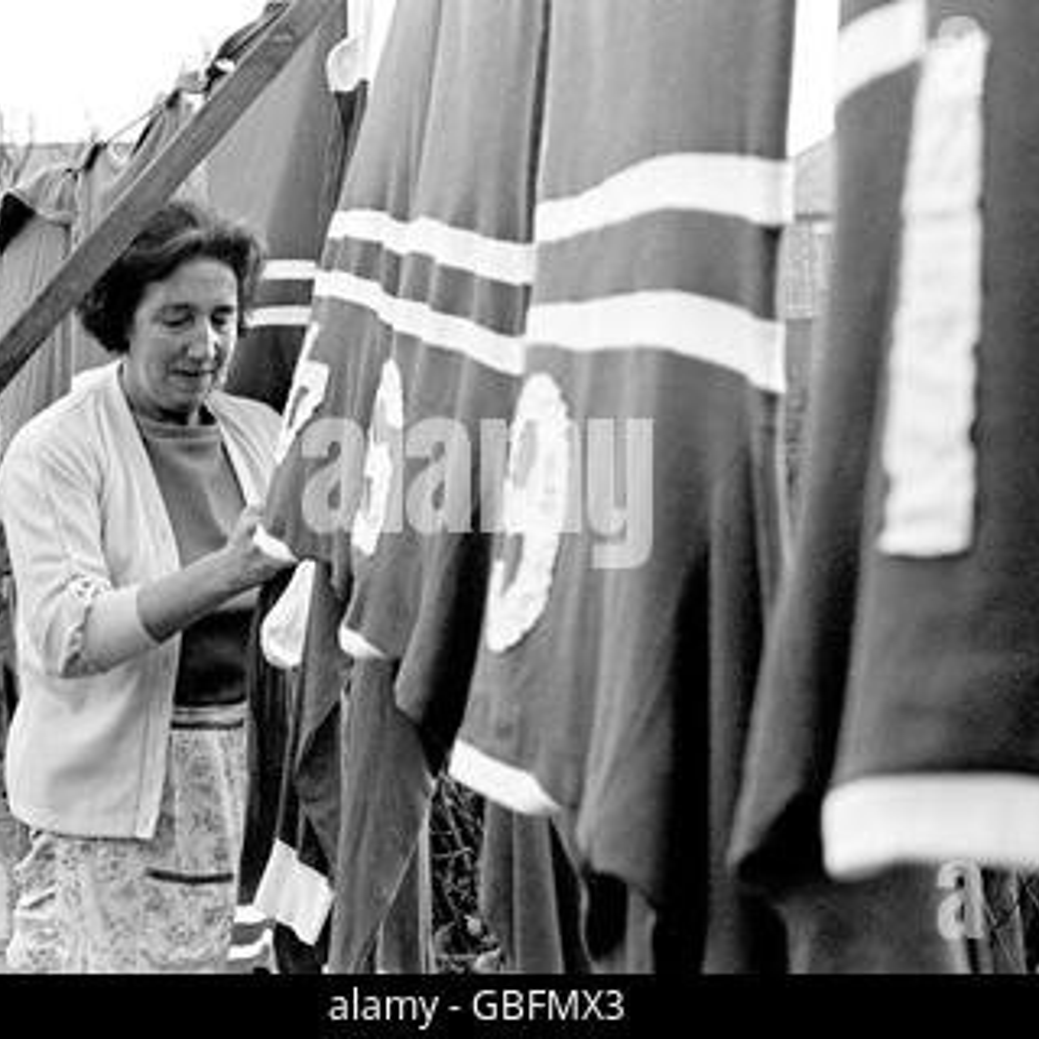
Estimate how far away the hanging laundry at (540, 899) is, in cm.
145.6
